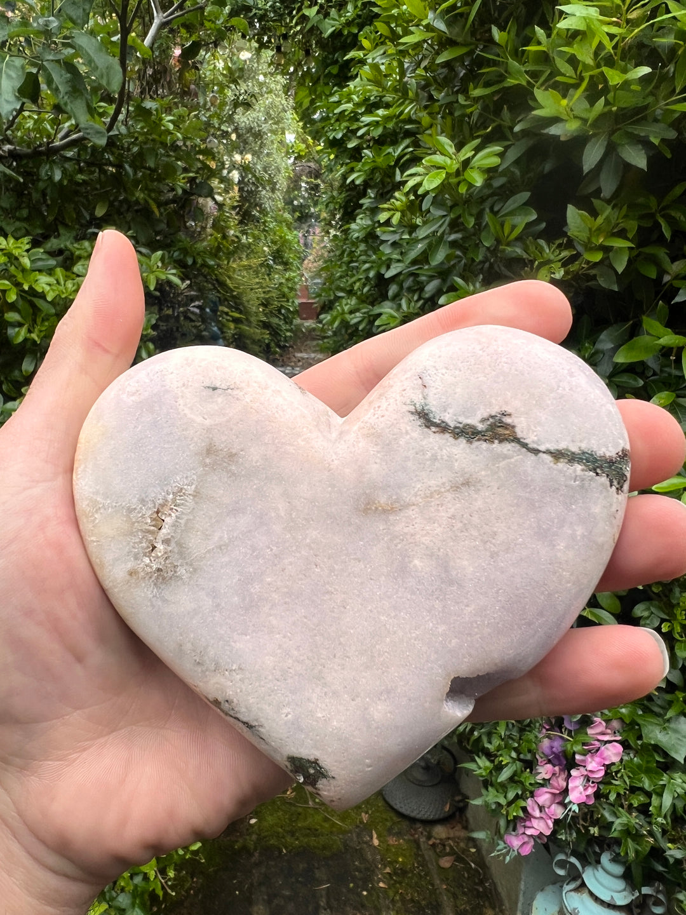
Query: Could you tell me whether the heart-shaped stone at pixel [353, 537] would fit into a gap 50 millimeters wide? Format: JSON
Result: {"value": false}
